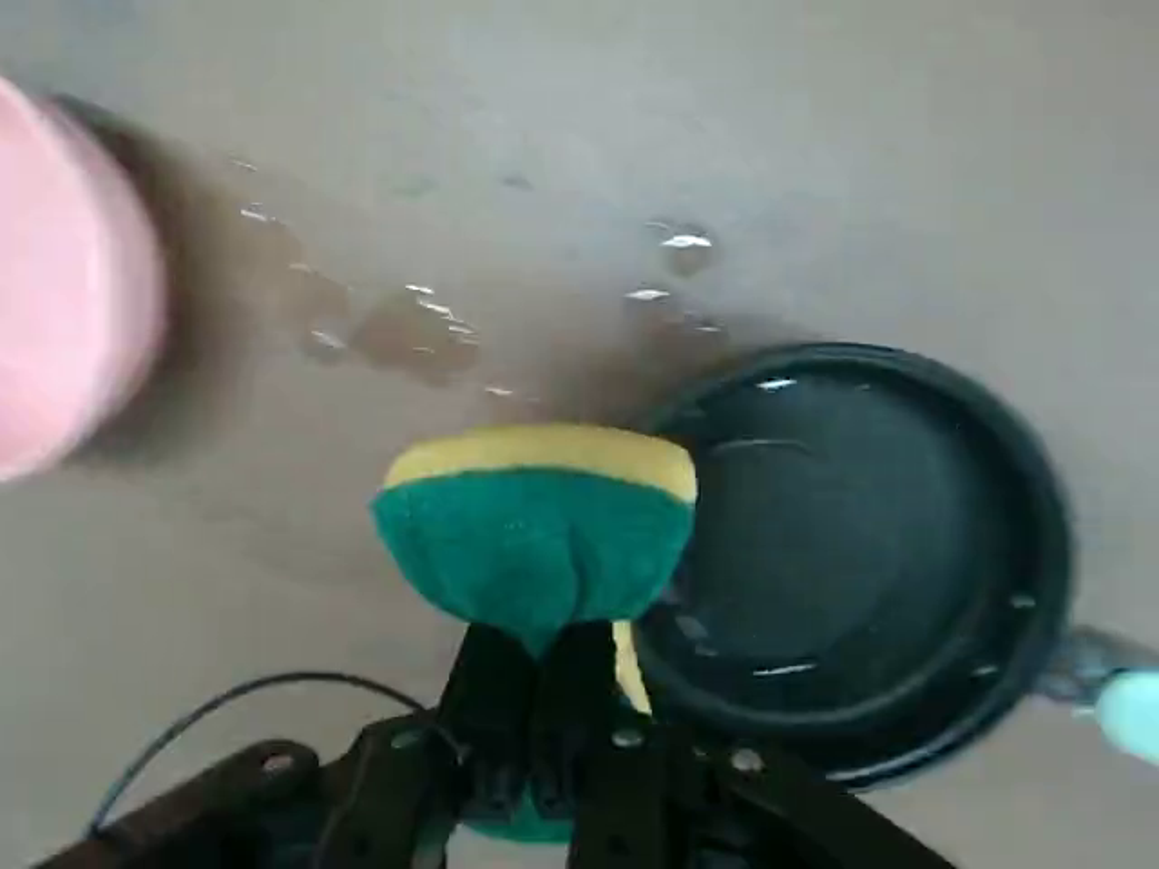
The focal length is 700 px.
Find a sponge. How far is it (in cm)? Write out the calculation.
Position in the image: (535, 542)
Endpoints: (384, 540), (687, 540)
Size in pixels = 687 - 384 = 303 px
True size ≈ 6.2 cm
Distance from the camera = focal length * true size / size in pixels = 700 * 6.2 / 303 = 14.3 cm
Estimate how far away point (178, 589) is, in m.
0.29
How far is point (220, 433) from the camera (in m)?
0.27
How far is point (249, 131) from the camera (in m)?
0.24
